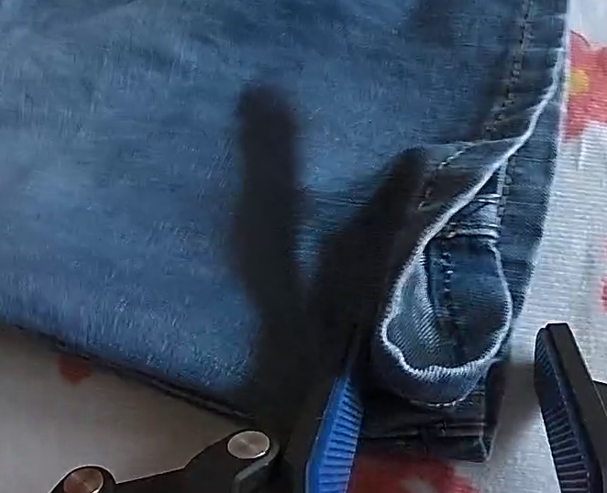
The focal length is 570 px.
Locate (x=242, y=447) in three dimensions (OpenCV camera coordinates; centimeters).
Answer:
(-1.0, 3.1, 8.3)

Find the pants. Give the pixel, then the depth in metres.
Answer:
(445,305), 0.120 metres

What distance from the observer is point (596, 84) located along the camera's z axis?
0.171m

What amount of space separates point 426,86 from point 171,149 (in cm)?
8.4

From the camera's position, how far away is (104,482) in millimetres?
77

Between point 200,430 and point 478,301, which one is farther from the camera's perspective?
point 200,430

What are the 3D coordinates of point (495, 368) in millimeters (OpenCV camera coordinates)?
(44, 30, 127)

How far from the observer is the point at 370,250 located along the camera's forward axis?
0.447ft

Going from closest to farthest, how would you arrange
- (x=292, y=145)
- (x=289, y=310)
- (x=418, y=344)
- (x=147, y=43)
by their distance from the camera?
(x=418, y=344) → (x=289, y=310) → (x=292, y=145) → (x=147, y=43)

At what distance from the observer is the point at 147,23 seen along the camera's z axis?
0.706 feet

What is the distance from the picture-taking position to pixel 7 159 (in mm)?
194

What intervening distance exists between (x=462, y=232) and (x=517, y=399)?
0.043m

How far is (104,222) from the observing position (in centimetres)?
16.6

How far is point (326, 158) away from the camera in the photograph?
15.6cm

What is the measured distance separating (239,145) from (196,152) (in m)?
0.015

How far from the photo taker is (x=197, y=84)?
0.192 metres

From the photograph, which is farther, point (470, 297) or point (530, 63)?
point (530, 63)

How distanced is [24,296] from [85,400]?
0.035 m
